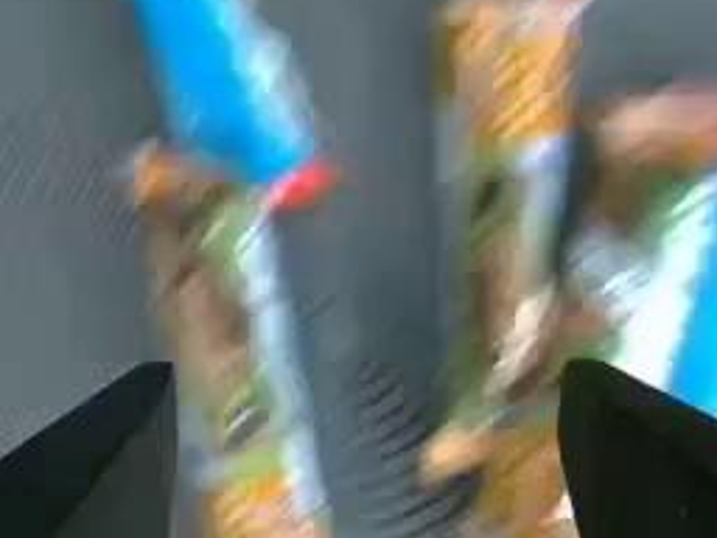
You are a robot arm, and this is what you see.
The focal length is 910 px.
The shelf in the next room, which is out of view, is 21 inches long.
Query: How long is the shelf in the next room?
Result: 21 inches
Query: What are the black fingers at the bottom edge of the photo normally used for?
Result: They are used for gripping and picking up objects.
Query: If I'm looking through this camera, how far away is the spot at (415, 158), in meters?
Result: 0.248 m.
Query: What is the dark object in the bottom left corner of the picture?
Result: A black gripper finger
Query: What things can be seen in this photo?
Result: Blurry wrapped bars, a grey surface, black gripper fingers
